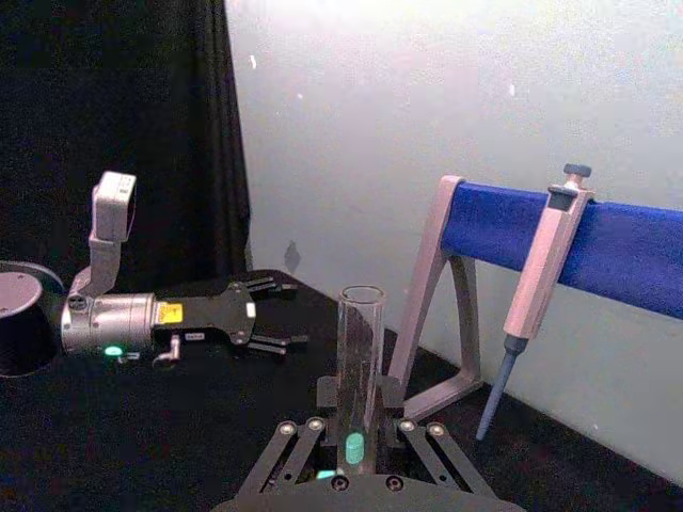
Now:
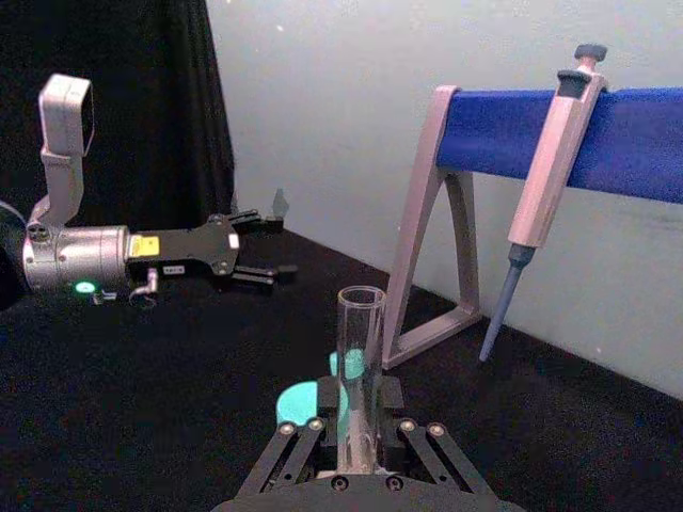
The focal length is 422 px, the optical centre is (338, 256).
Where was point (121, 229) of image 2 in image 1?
[149, 298]
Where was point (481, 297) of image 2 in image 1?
[482, 364]
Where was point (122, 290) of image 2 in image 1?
[145, 354]
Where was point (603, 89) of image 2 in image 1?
[590, 200]
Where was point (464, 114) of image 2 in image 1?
[467, 204]
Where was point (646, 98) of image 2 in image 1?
[627, 213]
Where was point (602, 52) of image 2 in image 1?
[587, 171]
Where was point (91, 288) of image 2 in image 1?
[118, 352]
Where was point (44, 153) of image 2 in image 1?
[91, 238]
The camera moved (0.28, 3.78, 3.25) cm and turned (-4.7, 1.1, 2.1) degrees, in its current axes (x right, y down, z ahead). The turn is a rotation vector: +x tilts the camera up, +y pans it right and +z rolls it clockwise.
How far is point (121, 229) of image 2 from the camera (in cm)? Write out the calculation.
Same point in image 1: (149, 298)
Lens distortion: small
Corrected for the turn = (149, 298) rotated by (4.7, -1.1, -2.1) degrees = (141, 271)
Parallax in y = 271 - 229 = 42 px
Pixels from centre = 271 - 256 = 15 px
Depth = (focal length × move down - pixels from centre × move ahead) / parallax = (422 × 3.78 - 15 × 3.25) / 42 = (1595.16 - 48.75) / 42 = 1546.41 / 42 = 36.8 cm
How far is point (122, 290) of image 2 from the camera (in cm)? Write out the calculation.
Same point in image 1: (145, 354)
Lens distortion: small
Corrected for the turn = (145, 354) rotated by (4.7, -1.1, -2.1) degrees = (141, 326)
Parallax in y = 326 - 290 = 36 px
Pixels from centre = 326 - 256 = 70 px
Depth = (focal length × move down - pixels from centre × move ahead) / parallax = (422 × 3.78 - 70 × 3.25) / 36 = (1595.16 - 227.5) / 36 = 1367.66 / 36 = 38.0 cm
